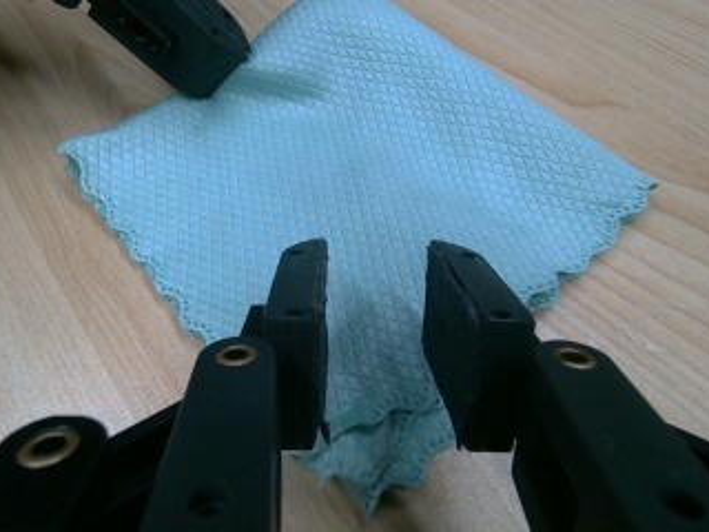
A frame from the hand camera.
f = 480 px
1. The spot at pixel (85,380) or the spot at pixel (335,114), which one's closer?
The spot at pixel (85,380)
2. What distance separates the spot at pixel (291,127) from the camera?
About 15.5 centimeters
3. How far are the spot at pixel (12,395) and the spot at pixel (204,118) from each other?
About 9.6 centimeters
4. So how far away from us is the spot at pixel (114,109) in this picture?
About 16.3 centimeters
